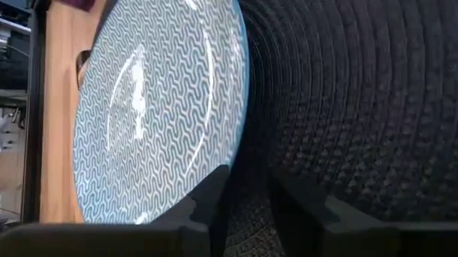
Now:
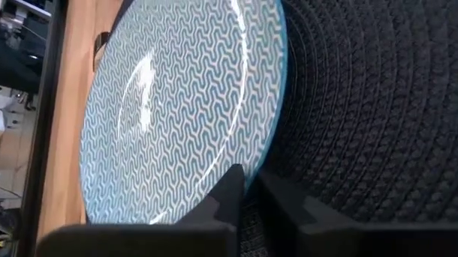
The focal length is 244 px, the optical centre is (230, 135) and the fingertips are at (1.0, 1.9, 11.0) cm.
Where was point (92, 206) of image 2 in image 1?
[88, 211]
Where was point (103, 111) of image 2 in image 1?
[93, 119]
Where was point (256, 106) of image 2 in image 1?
[226, 113]
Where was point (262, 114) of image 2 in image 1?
[231, 120]
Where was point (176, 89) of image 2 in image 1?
[157, 96]
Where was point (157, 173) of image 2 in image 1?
[145, 177]
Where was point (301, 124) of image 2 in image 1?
[271, 124]
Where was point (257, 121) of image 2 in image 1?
[227, 127]
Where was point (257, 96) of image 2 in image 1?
[227, 103]
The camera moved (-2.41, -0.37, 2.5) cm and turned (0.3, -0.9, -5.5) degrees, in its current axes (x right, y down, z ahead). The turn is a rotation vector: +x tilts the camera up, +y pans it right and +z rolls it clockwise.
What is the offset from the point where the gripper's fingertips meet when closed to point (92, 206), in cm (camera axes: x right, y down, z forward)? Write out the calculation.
Match in image 1: (88, 211)
Lens distortion: small
Without the rotation = (88, 211) rotated by (-0.3, 0.9, 5.5) degrees = (86, 198)
Parallax in y = 198 − 206 = -8 px, too small to triangulate
Depth by eye ≈ 19.1 cm
Right of the camera = (x − centre x) × depth ÷ focal length = (92 − 230) × 19.1 ÷ 244 = -10.8 cm
Down from the camera = (y − centre y) × depth ÷ focal length = (206 − 135) × 19.1 ÷ 244 = 5.6 cm
Offset = (right, down, depth) − fingertips = (-10.8, 5.6, 19.1) − (1.0, 1.9, 11.0) = (-11.8, 3.7, 8.1) cm
Would closing now pinch that exact spot? no
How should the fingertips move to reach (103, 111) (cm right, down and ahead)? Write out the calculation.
Match in image 1: (93, 119)
Lens distortion: small
Without the rotation = (93, 119) rotated by (-0.3, 0.9, 5.5) degrees = (100, 108)
Parallax in x = 100 − 103 = -3 px, too small to triangulate
Depth by eye ≈ 22.3 cm
Right of the camera = (x − centre x) × depth ÷ focal length = (103 − 230) × 22.3 ÷ 244 = -11.6 cm
Down from the camera = (y − centre y) × depth ÷ focal length = (111 − 135) × 22.3 ÷ 244 = -2.2 cm
Offset = (right, down, depth) − fingertips = (-11.6, -2.2, 22.3) − (1.0, 1.9, 11.0) = (-12.6, -4.1, 11.3) cm
Would closing now pinch that exact spot? no
